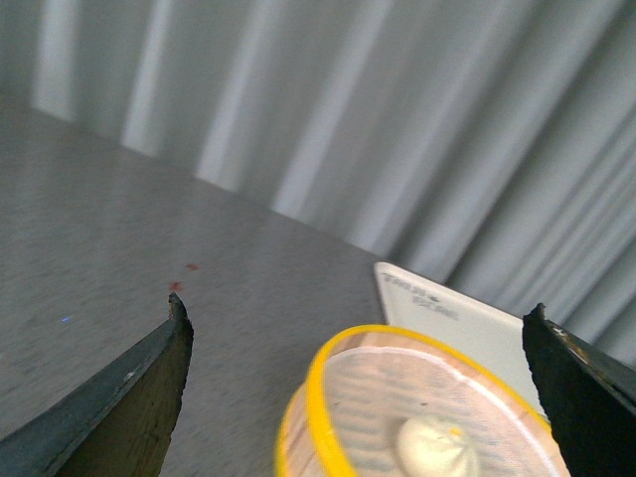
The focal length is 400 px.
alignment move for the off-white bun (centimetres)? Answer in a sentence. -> Before approaching the off-white bun, the arm must first move 6.9 cm right and 17.5 cm down.
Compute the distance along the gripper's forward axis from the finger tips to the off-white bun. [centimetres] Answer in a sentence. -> Moving straight along its axis, the tool tip reaches the level of the off-white bun after 7.9 cm.
